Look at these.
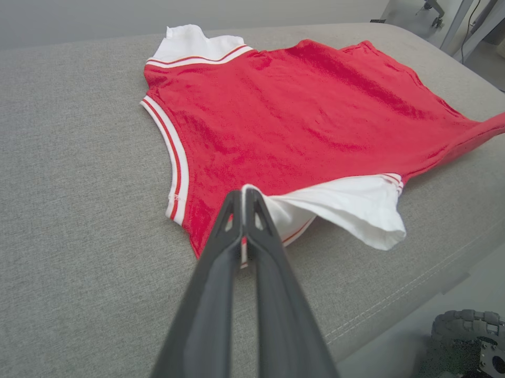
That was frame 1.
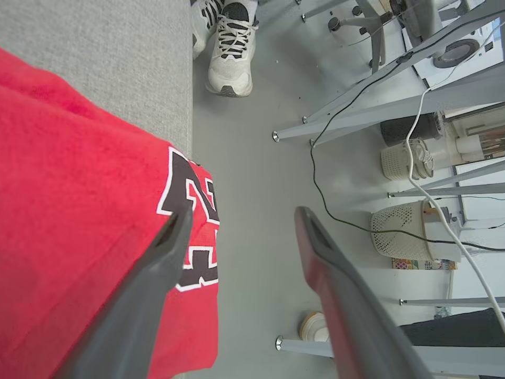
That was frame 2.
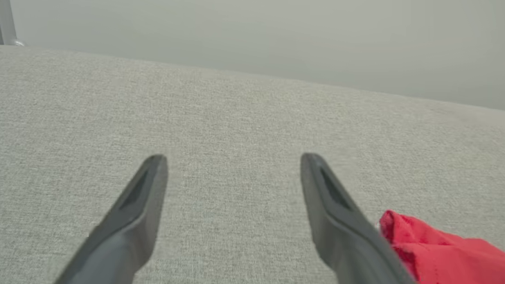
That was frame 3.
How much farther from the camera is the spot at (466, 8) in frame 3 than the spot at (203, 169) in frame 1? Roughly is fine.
39 cm.

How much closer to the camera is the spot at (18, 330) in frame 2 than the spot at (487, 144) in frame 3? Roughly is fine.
31 cm.

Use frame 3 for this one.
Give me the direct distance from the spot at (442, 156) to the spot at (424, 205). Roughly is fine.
10 cm.

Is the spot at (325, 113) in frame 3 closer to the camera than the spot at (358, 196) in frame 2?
Yes.

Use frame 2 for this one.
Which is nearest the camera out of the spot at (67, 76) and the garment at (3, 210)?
The garment at (3, 210).

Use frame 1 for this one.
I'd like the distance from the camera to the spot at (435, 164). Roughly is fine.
32 cm.

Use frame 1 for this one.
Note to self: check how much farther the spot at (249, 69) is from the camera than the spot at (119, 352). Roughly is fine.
18 cm.

